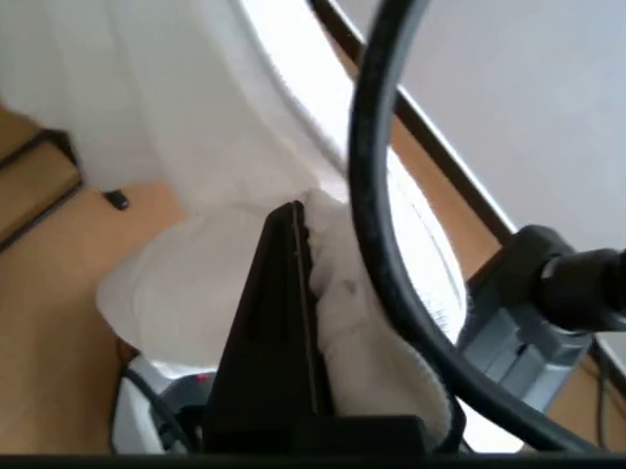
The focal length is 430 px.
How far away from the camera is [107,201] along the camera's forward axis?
3.830 ft

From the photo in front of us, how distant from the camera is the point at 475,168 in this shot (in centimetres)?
157.1

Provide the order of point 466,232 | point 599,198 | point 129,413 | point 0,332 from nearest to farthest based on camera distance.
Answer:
point 129,413 < point 0,332 < point 599,198 < point 466,232

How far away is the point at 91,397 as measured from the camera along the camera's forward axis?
3.471 ft

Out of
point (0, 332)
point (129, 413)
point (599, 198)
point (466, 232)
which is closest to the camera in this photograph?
point (129, 413)

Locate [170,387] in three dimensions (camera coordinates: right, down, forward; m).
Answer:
(-0.307, 0.329, 0.888)

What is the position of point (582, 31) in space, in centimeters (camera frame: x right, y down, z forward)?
(65.3, -49.5, 109.3)

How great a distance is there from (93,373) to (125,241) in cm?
36.5

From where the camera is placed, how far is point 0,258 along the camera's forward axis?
104.0cm

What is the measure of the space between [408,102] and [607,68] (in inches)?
23.56

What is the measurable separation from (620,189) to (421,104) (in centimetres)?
64.8

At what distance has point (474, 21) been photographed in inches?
48.96

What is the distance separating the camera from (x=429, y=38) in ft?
4.495

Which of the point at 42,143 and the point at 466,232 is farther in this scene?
the point at 466,232

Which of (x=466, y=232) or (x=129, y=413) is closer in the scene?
(x=129, y=413)

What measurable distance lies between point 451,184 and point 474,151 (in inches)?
6.60

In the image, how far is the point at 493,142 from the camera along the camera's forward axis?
4.799 ft

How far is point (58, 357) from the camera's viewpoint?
1055 millimetres

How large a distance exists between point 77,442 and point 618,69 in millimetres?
1634

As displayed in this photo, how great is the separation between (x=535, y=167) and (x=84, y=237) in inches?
54.69

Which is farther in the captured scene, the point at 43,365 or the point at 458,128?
the point at 458,128

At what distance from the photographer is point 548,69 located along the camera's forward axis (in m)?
1.199

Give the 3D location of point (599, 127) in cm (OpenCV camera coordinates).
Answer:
(77.2, -29.2, 121.9)
